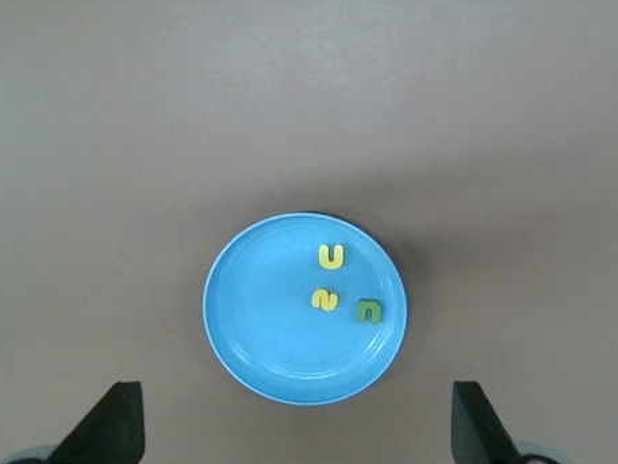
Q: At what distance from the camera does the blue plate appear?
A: 53.0 cm
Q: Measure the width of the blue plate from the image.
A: 19.7 cm
